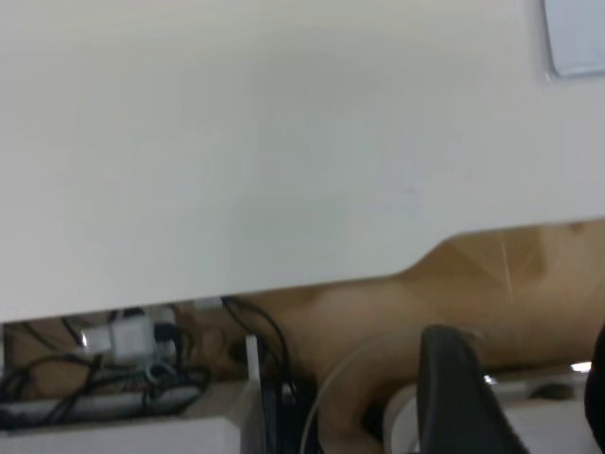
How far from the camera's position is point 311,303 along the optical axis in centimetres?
136.6

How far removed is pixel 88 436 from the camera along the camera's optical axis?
91.6 centimetres

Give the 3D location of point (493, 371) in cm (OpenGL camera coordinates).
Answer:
(42.8, -31.8, -134.9)

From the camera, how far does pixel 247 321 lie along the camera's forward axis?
4.461 ft

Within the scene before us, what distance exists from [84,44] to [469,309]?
1115 millimetres

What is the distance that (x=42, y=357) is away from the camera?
1335 millimetres

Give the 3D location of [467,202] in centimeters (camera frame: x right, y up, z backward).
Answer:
(12.0, 2.3, -43.8)

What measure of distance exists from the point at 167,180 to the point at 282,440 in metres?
1.035

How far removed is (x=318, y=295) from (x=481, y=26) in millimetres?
974

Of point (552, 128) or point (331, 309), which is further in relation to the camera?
point (331, 309)

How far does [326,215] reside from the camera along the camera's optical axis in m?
0.437

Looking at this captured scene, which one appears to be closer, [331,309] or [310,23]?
[310,23]

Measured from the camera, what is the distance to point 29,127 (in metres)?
0.441

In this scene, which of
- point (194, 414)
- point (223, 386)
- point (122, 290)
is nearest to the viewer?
point (122, 290)

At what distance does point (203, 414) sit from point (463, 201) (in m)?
0.673

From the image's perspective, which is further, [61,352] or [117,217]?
[61,352]

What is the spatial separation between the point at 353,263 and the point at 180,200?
139 mm

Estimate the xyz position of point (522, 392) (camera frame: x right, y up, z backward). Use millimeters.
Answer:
(374, -279, -1025)

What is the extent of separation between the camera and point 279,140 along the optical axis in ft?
1.449

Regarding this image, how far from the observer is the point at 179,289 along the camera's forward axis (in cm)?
43.1

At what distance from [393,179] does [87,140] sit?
0.233 meters

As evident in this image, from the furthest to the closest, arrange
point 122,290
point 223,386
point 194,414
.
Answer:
point 223,386, point 194,414, point 122,290

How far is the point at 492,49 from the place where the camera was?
1.471ft
